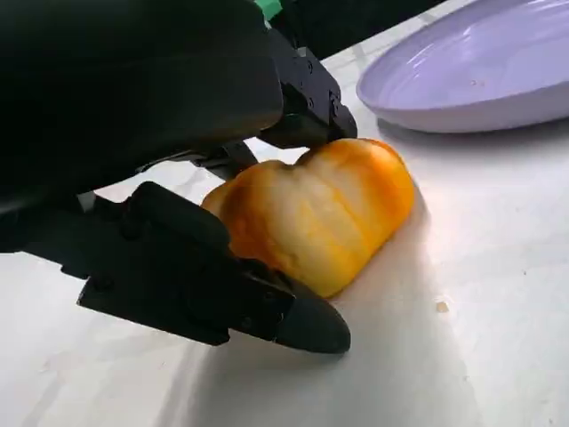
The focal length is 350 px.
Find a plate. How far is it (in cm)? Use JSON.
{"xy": [471, 72], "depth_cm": 23.4}
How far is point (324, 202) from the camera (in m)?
0.124
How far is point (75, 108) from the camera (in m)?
0.056
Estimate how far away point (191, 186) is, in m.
0.318
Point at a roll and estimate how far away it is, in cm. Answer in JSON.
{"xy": [311, 218], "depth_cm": 12.1}
